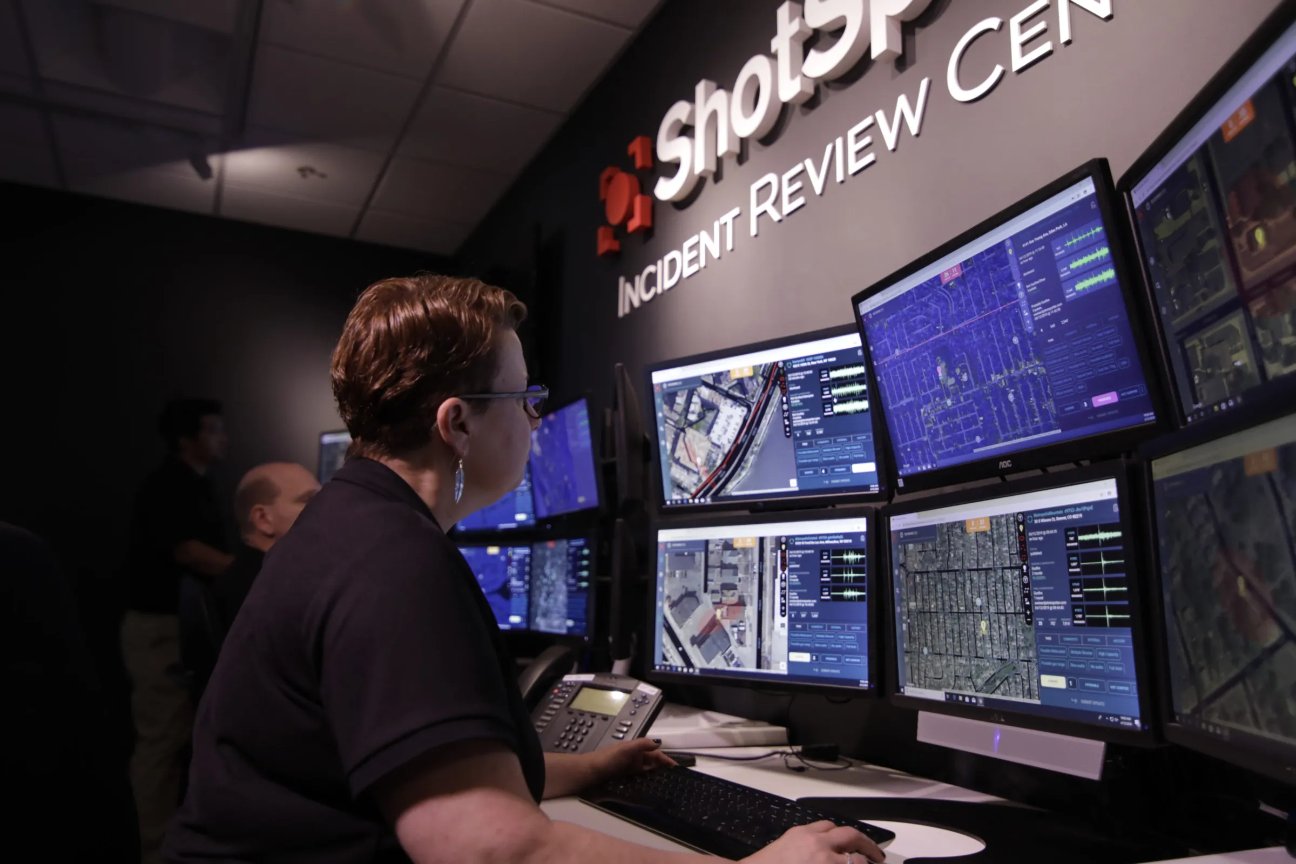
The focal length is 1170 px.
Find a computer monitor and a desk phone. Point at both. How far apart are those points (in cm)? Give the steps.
Computer monitor: at (1012, 341), depth ≈ 165.2 cm
Desk phone: at (595, 711), depth ≈ 208.6 cm
Gap across the image ≈ 87.0 cm
Depth gap = 208.6 - 165.2 = 43.4 cm
Total distance = sqrt(gap across the image^2 + depth gap^2) = sqrt(87.0^2 + 43.4^2) = 97.2 cm
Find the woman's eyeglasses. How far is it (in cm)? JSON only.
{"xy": [524, 397], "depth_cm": 158.8}
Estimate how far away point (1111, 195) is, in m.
1.525
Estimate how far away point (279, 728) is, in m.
1.264
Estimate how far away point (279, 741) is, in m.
1.263
